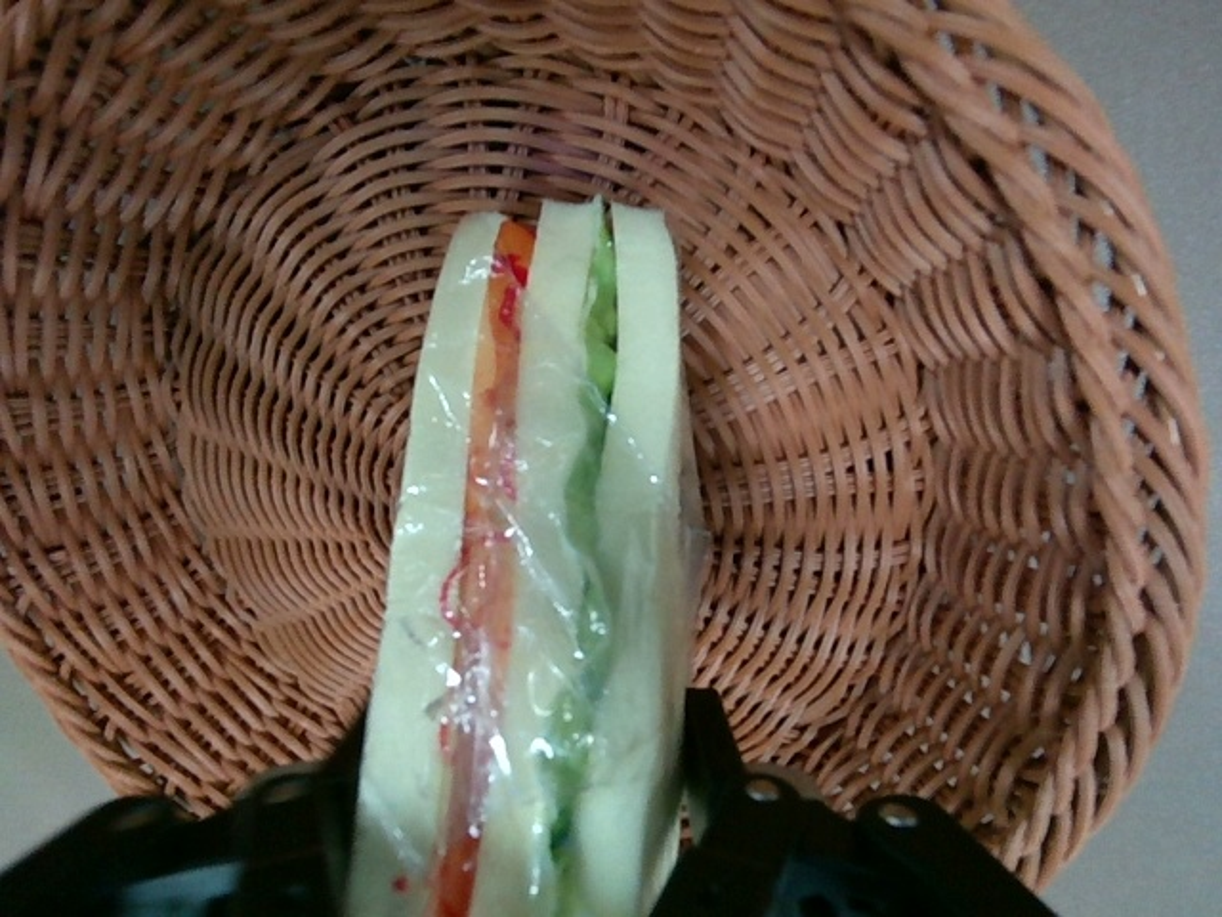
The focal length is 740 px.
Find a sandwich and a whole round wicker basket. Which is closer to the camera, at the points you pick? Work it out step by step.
Sandwich: pixel (520, 793), depth ~ 10.9 cm
Whole round wicker basket: pixel (948, 415), depth ~ 16.3 cm
Compare the depths: 10.9 < 16.3
Closer: sandwich
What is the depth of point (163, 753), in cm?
22.2
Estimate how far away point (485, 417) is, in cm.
12.1
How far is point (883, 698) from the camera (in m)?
0.190
